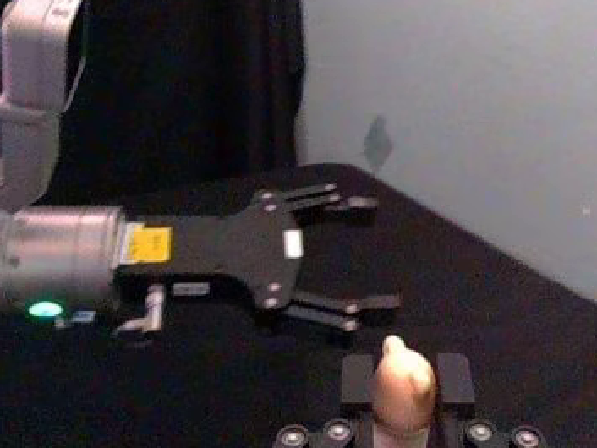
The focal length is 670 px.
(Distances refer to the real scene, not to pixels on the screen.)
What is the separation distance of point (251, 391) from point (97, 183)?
0.603 metres

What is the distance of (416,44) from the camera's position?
70.4 cm

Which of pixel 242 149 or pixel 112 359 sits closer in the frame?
pixel 112 359

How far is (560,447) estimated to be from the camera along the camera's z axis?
1.314 feet

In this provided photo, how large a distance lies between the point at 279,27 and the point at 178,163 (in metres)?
0.258

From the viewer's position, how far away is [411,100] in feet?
2.419

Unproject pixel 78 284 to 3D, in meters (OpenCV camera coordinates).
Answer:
(-0.109, 0.030, 0.353)

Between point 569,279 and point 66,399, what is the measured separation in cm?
41.2

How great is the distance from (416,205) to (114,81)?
18.36 inches

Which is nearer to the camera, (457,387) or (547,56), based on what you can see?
(457,387)

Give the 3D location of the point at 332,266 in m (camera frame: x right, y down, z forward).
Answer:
(0.033, 0.039, 0.635)

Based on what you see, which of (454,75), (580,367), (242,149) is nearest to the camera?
(580,367)

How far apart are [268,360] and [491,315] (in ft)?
0.605

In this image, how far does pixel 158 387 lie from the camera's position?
47.8cm

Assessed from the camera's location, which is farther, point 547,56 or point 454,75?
point 454,75

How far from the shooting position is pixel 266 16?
3.038 feet

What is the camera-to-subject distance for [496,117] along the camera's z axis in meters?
0.616

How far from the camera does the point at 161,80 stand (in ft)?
3.171

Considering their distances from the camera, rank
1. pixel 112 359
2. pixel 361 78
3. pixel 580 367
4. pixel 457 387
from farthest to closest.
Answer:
pixel 361 78
pixel 112 359
pixel 580 367
pixel 457 387

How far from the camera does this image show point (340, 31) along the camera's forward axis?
2.777ft

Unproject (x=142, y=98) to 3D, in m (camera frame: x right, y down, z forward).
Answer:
(-0.220, -0.180, 0.967)

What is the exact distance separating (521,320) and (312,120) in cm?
53.2

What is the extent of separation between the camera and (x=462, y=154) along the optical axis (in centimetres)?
67.5
